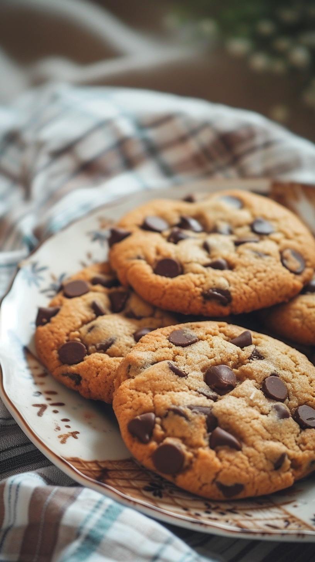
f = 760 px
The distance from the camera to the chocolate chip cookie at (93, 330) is 32 cm.
